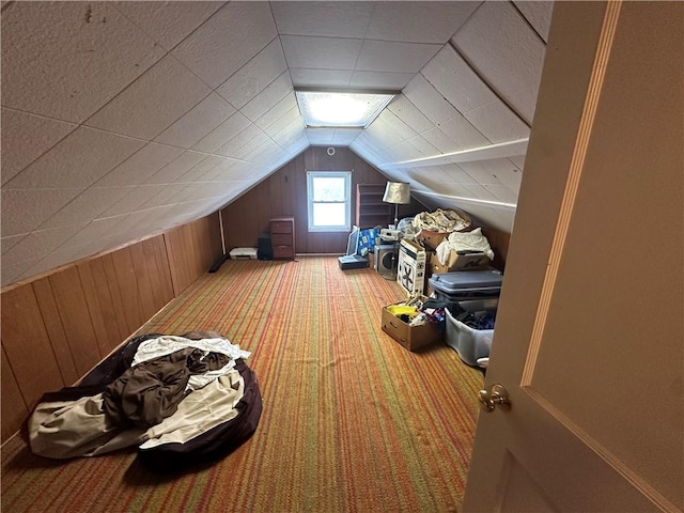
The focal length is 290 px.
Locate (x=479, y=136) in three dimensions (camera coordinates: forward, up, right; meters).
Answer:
(1.63, 0.67, 0.77)

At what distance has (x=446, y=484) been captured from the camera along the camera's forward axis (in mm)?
1379

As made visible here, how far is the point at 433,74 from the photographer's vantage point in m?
1.41

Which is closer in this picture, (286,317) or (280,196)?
(286,317)

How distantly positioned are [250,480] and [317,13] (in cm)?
197

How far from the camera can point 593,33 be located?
48 centimetres

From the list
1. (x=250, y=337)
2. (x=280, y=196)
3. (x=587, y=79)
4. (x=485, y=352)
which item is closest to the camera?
(x=587, y=79)

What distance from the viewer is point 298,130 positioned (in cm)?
305

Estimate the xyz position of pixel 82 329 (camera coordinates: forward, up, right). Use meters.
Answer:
(2.03, -0.51, -1.80)

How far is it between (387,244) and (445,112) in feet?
8.53

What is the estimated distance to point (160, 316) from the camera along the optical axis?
2.96 metres

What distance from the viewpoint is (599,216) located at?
1.59 ft

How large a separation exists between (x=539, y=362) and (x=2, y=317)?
7.67 feet

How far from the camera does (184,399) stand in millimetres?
1689

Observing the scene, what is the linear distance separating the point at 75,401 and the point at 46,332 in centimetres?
46

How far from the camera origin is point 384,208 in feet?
16.4

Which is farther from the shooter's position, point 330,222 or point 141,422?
point 330,222

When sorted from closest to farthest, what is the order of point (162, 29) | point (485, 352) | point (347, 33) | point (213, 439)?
point (162, 29) → point (347, 33) → point (213, 439) → point (485, 352)

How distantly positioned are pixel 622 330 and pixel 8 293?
2438 millimetres

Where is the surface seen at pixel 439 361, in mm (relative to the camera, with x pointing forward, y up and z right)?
(2250, -810, 753)

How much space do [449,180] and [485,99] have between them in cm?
152

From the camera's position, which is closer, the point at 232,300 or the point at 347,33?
the point at 347,33

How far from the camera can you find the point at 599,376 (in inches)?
19.6
